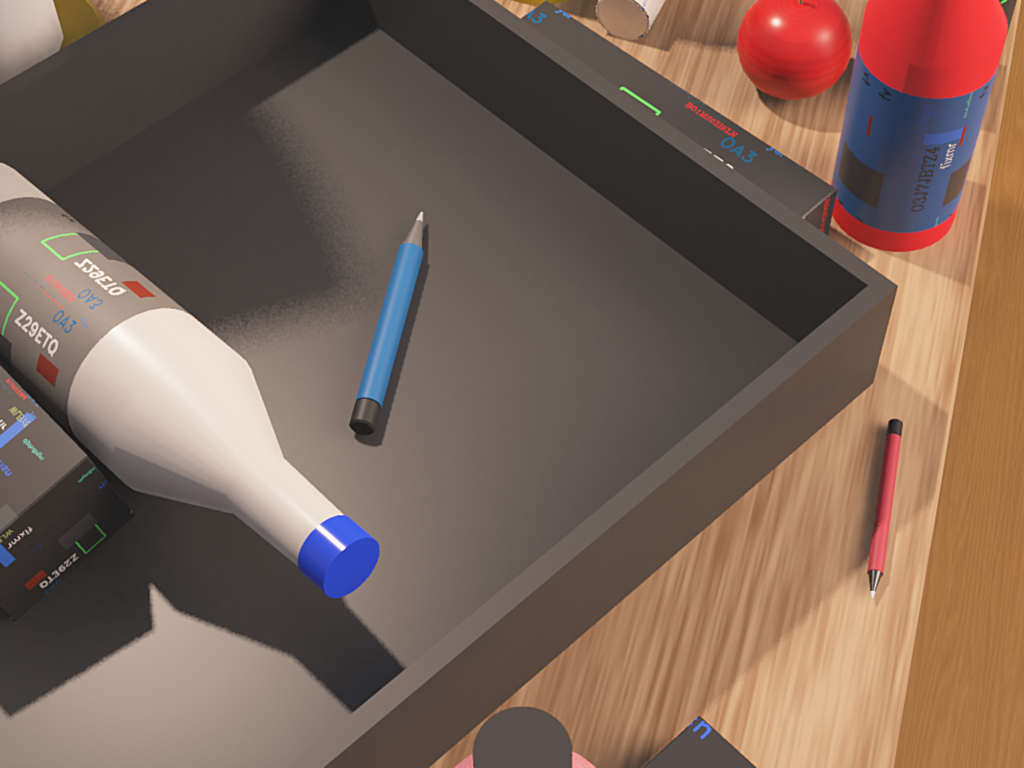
[request] Under 20 inches from the camera, the marker near x=388, y=333? (yes/no)
[reply] No
[request] Please report the distance between the lens and the bottle near x=154, y=389. Use a full sentence.
[reply] The photo places the bottle near x=154, y=389 at a depth of 29.1 inches.
[request] The pen near x=884, y=503 nearer to the lens than the spot at pixel x=166, y=181? (yes/no)
[reply] Yes
[request] Figure out whether the spot at pixel x=543, y=141 or the spot at pixel x=822, y=384 is nearer the camera. Use a full sentence.
[reply] Weighing the spot at pixel x=822, y=384 against the spot at pixel x=543, y=141 for camera distance, the nearer is the spot at pixel x=822, y=384.
[request] Depth reading at the spot at pixel x=407, y=323? Use a full sentence.
[reply] The depth of the spot at pixel x=407, y=323 is 34.4 inches.
